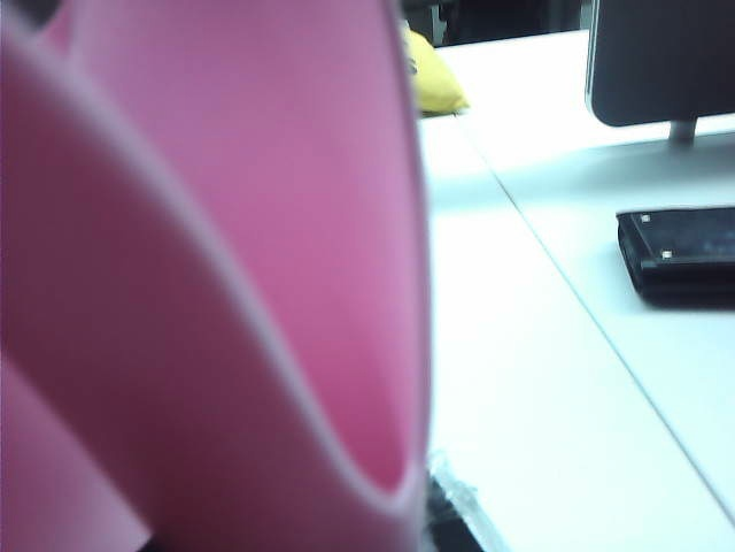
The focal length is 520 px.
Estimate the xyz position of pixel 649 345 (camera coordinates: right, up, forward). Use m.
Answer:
(0.147, -0.038, 0.280)

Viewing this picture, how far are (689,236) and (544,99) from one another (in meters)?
0.462

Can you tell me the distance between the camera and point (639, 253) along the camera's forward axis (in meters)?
0.315

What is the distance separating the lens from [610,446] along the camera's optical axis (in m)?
0.229

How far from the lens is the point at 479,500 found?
0.699ft

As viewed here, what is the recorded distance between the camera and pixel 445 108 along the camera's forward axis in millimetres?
707

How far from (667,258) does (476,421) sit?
15.4 cm

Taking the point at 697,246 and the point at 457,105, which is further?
the point at 457,105

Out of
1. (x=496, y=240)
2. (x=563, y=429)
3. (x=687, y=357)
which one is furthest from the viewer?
(x=496, y=240)

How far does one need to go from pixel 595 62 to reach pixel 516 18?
277.4 cm

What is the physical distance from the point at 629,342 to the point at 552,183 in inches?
9.01

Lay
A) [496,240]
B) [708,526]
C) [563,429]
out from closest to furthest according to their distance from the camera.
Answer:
[708,526]
[563,429]
[496,240]

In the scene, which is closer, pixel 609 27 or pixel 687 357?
pixel 687 357

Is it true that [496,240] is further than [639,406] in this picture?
Yes

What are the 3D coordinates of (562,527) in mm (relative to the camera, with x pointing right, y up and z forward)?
(72, -96, 200)

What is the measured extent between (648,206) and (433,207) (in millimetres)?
172

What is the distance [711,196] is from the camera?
423 mm

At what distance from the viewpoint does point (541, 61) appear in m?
0.928

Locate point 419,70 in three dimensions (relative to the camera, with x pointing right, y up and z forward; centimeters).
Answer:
(6.1, 27.2, 70.0)

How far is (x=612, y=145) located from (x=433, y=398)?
0.410 metres

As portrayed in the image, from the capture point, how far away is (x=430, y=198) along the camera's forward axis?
1.582ft

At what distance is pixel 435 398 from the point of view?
0.264 m

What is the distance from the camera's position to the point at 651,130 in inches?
22.08
